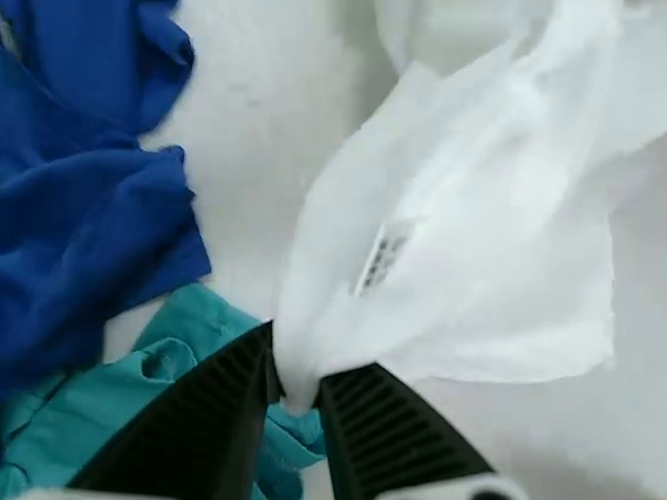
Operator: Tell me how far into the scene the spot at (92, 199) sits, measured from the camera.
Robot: 23.5 centimeters
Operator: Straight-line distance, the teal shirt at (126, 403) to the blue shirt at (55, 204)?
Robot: 10.1 centimeters
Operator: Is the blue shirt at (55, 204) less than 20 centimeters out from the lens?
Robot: Nope
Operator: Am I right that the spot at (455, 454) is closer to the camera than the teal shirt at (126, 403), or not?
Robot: Yep
